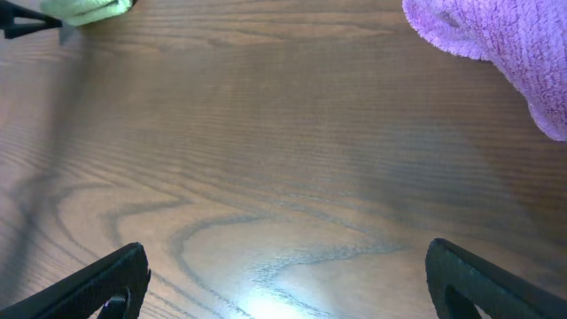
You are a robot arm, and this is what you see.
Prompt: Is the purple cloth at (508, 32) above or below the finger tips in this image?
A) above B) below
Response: A)

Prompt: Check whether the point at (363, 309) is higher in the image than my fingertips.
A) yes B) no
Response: B)

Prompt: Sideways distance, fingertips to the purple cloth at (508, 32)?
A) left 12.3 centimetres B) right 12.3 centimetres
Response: B)

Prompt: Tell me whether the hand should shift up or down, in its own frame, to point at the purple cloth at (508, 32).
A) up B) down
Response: A)

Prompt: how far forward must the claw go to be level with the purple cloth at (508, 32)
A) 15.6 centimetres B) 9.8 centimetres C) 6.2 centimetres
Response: B)

